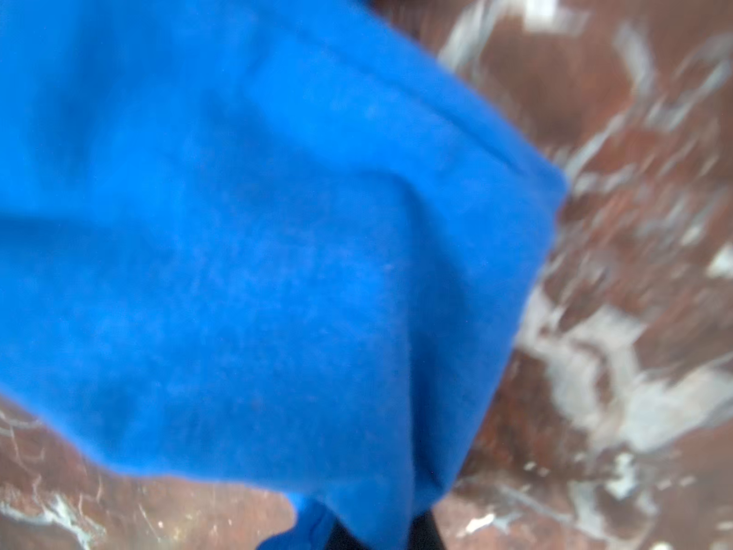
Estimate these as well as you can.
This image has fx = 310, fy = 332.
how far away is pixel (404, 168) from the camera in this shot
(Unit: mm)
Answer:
76 mm
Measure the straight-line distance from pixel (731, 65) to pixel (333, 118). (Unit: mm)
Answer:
87 mm
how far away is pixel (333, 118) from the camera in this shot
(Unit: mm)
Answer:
71 mm
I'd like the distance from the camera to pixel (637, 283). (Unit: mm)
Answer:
75 mm
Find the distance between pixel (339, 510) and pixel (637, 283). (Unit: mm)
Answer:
88 mm
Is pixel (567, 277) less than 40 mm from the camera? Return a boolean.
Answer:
false
